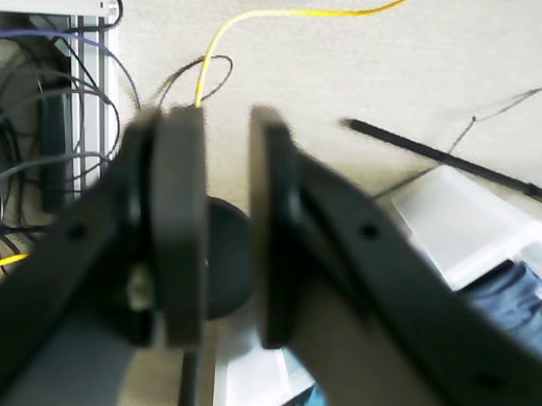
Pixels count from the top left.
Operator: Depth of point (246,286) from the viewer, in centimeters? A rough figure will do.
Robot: 98 cm
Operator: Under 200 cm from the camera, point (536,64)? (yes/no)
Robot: yes
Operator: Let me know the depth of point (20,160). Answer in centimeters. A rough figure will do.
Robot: 89 cm
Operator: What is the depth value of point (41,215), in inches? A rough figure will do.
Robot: 36 in
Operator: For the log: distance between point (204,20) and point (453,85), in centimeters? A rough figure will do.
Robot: 41 cm
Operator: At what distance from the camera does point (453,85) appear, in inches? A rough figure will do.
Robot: 37 in
